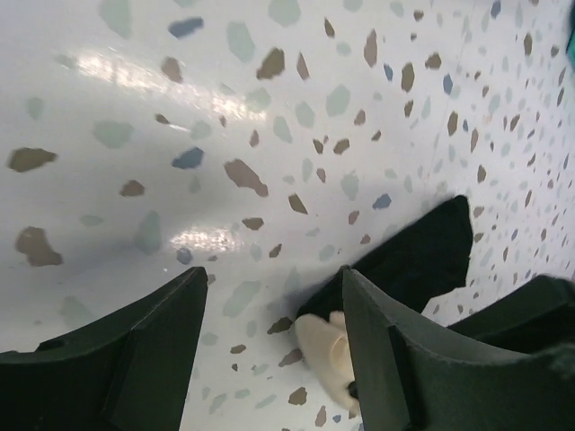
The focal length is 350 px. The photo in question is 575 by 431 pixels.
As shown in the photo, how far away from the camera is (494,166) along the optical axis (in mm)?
346

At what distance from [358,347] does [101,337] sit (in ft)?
0.254

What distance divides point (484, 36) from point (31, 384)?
349 millimetres

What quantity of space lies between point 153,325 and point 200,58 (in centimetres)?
12.3

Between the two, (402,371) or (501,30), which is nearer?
(402,371)

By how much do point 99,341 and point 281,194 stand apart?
14.1cm

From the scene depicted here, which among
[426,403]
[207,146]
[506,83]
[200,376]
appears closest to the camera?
[426,403]

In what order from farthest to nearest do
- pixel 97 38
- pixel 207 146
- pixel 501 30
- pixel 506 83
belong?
pixel 506 83
pixel 501 30
pixel 207 146
pixel 97 38

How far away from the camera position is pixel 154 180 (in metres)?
0.161

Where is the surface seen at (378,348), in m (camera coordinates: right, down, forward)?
(0.022, 0.034, 0.091)

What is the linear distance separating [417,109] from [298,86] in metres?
0.108

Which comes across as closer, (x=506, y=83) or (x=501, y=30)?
(x=501, y=30)

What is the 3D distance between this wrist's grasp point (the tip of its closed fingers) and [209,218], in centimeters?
5.4

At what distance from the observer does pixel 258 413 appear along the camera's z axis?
0.780 ft

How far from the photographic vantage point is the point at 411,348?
0.229 ft

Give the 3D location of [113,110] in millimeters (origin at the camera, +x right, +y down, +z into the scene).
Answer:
(-75, -45, 144)

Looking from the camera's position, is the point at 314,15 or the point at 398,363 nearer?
the point at 398,363

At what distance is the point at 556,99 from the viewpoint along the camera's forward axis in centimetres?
39.3

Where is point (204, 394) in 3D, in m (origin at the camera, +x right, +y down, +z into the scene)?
(-0.053, 0.105, 0.207)

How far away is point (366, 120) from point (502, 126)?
7.49 inches

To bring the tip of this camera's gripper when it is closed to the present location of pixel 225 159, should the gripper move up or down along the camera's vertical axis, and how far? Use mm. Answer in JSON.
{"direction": "up", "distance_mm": 54}

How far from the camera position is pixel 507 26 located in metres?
0.299

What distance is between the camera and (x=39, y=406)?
53mm

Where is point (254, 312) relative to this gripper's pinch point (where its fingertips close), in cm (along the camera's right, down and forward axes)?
(-1.5, 3.3, 6.6)

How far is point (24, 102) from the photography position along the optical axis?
12.7cm

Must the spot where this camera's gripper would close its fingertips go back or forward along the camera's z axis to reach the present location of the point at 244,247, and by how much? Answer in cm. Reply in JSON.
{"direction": "forward", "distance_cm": 5.0}

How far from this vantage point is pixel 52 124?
0.438 ft
